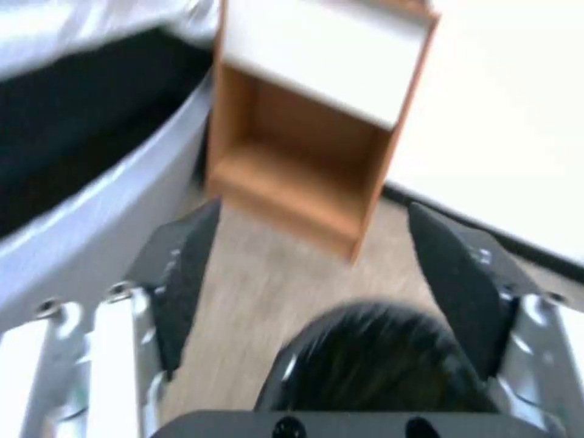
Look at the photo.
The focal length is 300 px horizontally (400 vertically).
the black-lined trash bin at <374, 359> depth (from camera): 280 mm
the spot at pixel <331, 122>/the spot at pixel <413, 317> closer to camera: the spot at pixel <413, 317>
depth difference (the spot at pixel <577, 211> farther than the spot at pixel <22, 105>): 594 mm
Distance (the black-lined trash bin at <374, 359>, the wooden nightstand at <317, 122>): 668 mm
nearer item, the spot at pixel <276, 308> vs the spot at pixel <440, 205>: the spot at pixel <276, 308>
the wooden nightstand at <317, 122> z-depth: 871 mm
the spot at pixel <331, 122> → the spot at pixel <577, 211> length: 760 mm
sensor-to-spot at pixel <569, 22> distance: 718 mm
